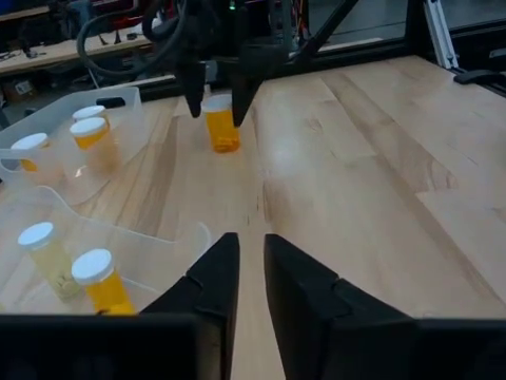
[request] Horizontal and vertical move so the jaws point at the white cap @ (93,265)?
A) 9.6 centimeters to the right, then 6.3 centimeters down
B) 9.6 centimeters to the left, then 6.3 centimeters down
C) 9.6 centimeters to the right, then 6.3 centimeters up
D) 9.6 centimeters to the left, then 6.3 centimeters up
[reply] B
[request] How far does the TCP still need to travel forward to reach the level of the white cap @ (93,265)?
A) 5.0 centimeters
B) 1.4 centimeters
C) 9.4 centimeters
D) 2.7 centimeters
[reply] C
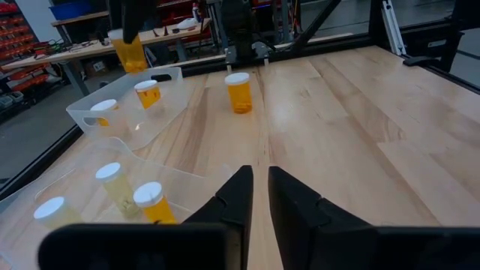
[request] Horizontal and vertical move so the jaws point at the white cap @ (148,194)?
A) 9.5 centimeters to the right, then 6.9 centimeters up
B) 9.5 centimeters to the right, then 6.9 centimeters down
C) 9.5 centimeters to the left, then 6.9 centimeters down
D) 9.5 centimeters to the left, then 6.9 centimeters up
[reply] C
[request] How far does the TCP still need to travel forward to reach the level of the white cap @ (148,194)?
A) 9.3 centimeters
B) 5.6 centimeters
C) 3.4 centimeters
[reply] A
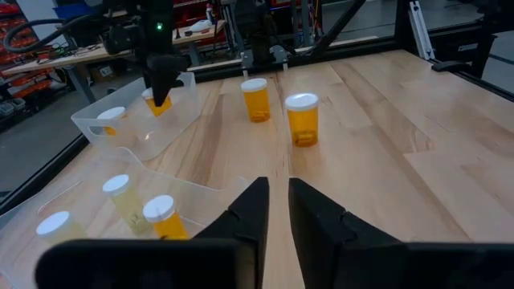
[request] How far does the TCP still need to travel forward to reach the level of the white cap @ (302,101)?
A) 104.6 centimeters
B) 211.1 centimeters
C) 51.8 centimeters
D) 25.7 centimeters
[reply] D
